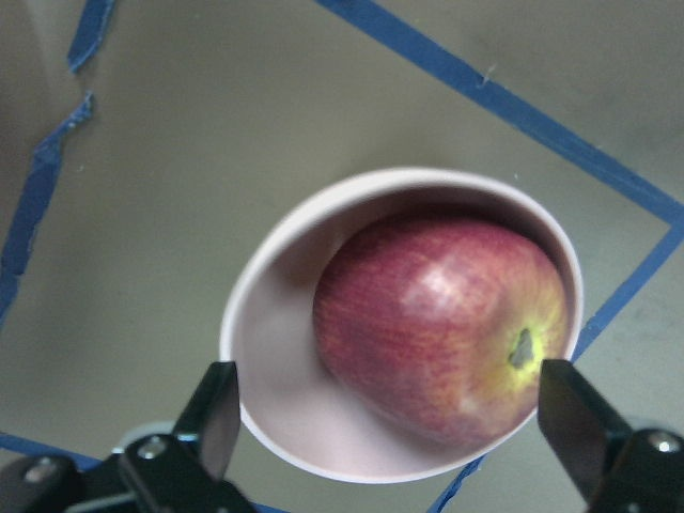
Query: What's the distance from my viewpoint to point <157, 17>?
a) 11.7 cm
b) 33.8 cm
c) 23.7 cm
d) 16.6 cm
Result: d) 16.6 cm
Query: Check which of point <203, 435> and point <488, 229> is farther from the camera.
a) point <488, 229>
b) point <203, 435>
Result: a) point <488, 229>
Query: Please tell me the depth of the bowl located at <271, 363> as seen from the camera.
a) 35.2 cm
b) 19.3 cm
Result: b) 19.3 cm
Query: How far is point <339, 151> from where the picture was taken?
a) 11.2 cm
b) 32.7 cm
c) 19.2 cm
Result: c) 19.2 cm
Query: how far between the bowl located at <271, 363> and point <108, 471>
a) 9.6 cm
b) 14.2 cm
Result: a) 9.6 cm
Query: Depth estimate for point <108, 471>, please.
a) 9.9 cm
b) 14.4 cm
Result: a) 9.9 cm
